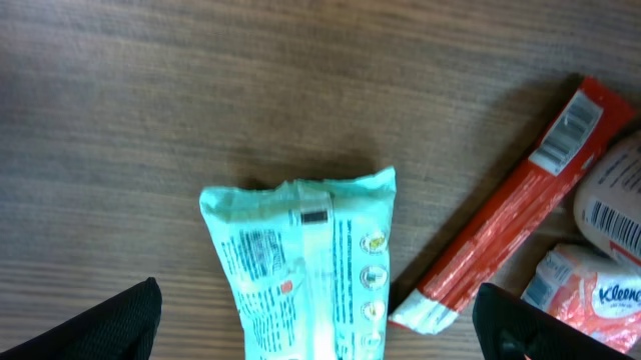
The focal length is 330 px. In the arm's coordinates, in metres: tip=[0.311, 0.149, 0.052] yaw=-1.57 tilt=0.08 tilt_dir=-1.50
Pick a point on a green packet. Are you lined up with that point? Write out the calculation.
Green packet: at (301, 233)
Going straight down, the gripper lands at: (310, 234)
Error right in the image ≈ -0.003 m
Error up in the image ≈ 0.000 m
Image right, in the arm's axes = (cos(yaw), sin(yaw)) = (cos(-1.57), sin(-1.57)) = (0.001, -1.000)
Image up, in the arm's axes = (-sin(yaw), cos(yaw)) = (1.000, 0.001)
Move = error right × image right + error up × image up = -0.003 × (0.001, -1.000) + 0.000 × (1.000, 0.001) = (0.000, 0.003) m
Target = tip + move = (0.311, 0.149) + (0.000, 0.003) = (0.311, 0.152) m
Distance to move = √(0.000² + 0.003²) = 0.003 m
Lined up (within 0.02 m)? 0.003 < 0.02, so yes
